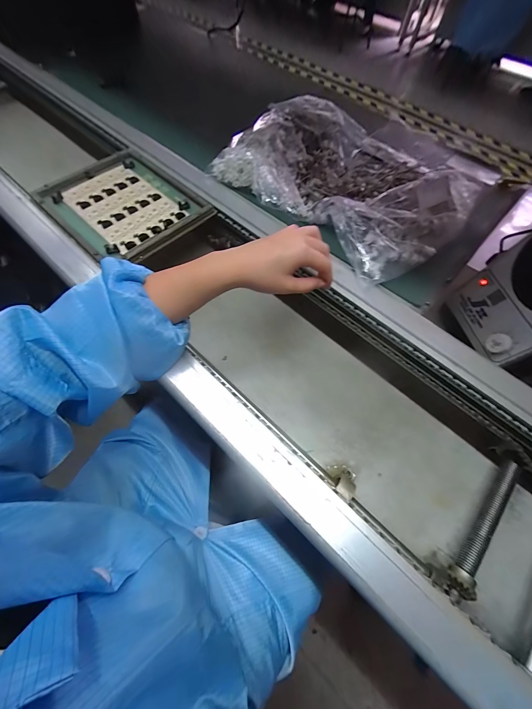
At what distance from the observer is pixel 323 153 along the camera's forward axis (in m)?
0.521

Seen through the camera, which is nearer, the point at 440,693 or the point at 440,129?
the point at 440,693

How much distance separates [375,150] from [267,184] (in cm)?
24.8

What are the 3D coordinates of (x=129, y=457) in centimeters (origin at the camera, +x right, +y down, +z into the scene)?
(-24.3, 18.4, 48.2)

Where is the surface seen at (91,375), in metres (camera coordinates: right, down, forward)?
(-0.176, 0.021, 0.272)

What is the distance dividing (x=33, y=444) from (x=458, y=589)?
18.92 inches

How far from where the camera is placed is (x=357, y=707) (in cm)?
70.9

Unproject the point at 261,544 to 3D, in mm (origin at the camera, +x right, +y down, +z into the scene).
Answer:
(-7, 296, 420)

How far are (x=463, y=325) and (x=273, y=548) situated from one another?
1.534 feet

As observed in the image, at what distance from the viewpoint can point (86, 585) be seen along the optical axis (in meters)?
0.212

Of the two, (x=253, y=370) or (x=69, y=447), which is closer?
(x=69, y=447)

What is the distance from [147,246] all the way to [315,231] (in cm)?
26.1

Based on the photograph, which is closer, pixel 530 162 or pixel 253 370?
pixel 253 370

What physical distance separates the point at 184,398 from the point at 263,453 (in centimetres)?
11.0

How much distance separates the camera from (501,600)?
327 mm

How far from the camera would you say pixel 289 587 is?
1.311ft

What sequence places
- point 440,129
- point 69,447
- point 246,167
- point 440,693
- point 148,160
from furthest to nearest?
point 440,129 → point 440,693 → point 148,160 → point 246,167 → point 69,447

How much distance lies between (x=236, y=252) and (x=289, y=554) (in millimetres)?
453

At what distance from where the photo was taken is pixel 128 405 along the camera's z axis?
1.021 metres

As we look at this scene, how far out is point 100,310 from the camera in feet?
0.942

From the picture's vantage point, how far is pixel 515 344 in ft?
1.234

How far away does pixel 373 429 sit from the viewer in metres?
0.411

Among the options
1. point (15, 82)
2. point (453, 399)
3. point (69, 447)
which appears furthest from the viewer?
point (15, 82)
